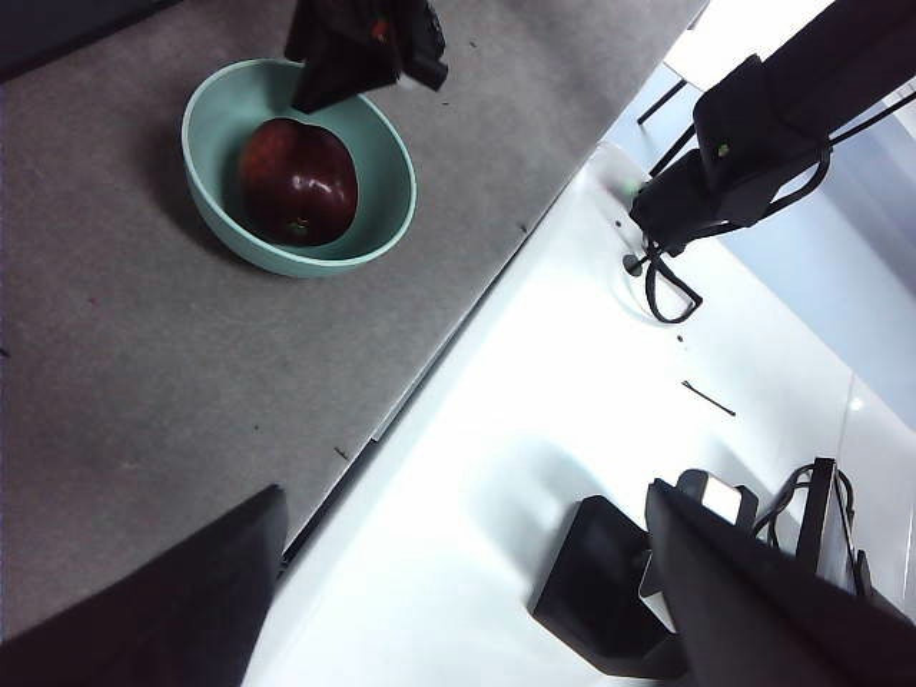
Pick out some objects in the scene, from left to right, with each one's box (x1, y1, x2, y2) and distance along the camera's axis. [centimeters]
- green bowl: [182, 59, 416, 278], 35.2 cm
- red apple: [240, 119, 358, 246], 33.5 cm

